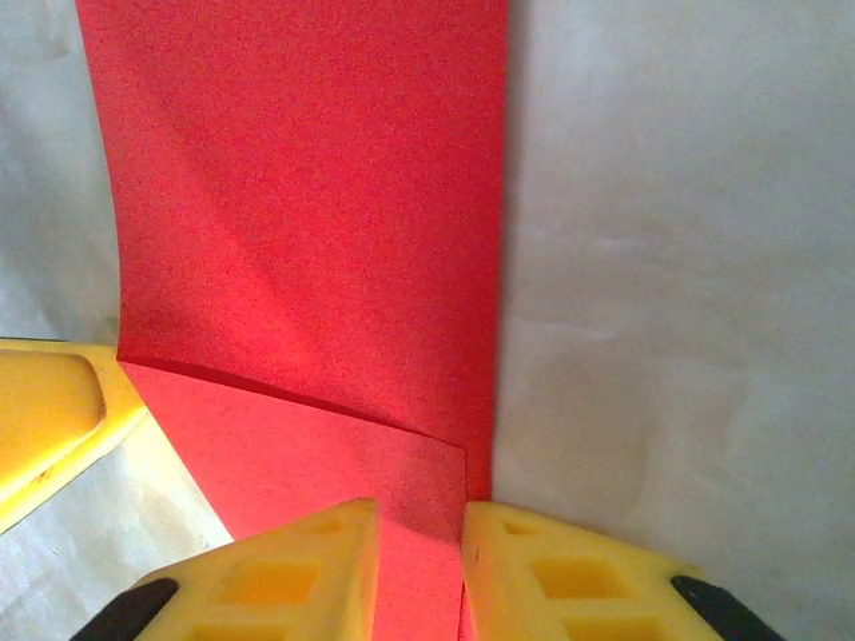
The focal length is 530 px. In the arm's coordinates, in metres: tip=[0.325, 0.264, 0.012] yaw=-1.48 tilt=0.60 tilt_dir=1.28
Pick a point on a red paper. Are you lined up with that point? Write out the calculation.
Red paper: at (322, 460)
Where the gripper would land if lowered straight down: (438, 518)
Error right in the picture ≈ -0.028 m
Error up in the picture ≈ 0.004 m
Picture right, in the arm's axes = (cos(yaw), sin(yaw)) = (cos(-1.48), sin(-1.48)) = (0.091, -0.996)
Picture up, in the arm's axes = (-sin(yaw), cos(yaw)) = (0.996, 0.091)
Move = error right × picture right + error up × picture up = -0.028 × (0.091, -0.996) + 0.004 × (0.996, 0.091) = (0.001, 0.028) m
Goal = tip + move = (0.325, 0.264) + (0.001, 0.028) = (0.326, 0.292) m
Distance to move = √(0.001² + 0.028²) = 0.028 m
Lined up (within 0.02 m)? 0.028 ≥ 0.02, so no
